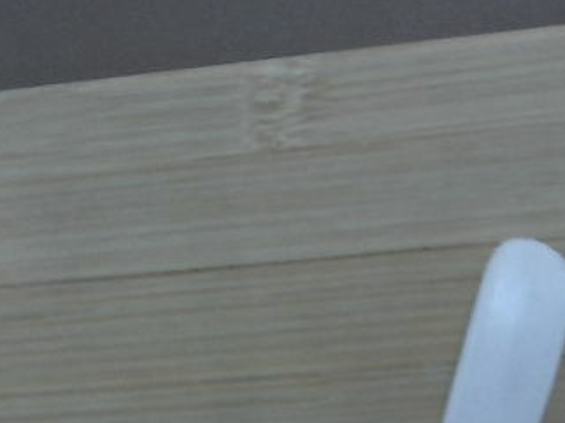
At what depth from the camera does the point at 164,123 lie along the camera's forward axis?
0.559 feet

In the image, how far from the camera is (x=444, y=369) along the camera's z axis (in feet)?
0.529

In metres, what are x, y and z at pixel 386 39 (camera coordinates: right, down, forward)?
(0.023, -0.038, 0.177)

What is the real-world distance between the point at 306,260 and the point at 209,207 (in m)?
0.023

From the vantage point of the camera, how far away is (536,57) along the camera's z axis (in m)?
0.157

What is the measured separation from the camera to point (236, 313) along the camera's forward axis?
0.168 meters

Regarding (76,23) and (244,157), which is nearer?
(244,157)

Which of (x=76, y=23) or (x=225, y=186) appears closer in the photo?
(x=225, y=186)

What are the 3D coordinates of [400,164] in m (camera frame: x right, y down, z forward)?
(0.024, -0.010, 0.162)

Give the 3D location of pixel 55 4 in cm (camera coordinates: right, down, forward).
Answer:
(-5.3, -4.8, 19.0)

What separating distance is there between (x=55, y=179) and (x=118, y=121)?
18 mm

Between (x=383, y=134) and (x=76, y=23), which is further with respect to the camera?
(x=76, y=23)

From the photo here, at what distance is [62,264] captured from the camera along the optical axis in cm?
17.4

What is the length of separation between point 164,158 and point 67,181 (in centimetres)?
2.1

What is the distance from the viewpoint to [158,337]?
17.1 cm

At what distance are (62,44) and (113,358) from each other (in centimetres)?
7.3

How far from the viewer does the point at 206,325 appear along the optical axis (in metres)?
0.169

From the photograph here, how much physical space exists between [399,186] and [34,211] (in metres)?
0.077

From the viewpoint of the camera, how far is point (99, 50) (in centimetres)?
18.8

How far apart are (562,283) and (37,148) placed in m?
0.110

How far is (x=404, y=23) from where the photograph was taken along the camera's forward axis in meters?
0.177
